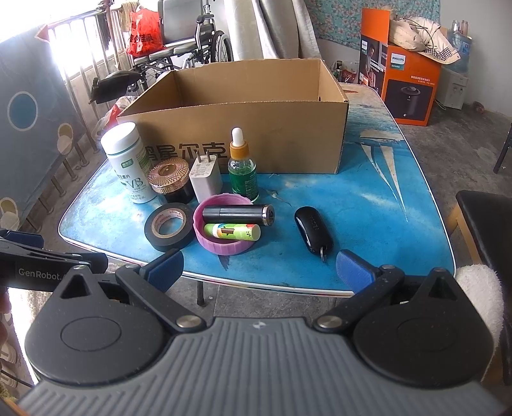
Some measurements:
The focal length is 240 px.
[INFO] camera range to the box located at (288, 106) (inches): 10.8
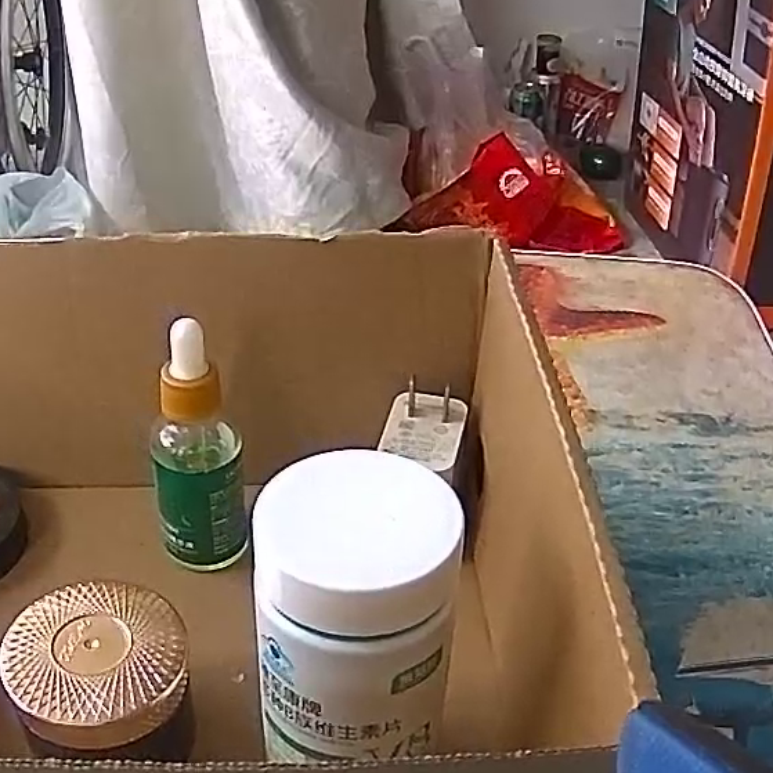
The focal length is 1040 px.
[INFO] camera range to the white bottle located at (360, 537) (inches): 10.5
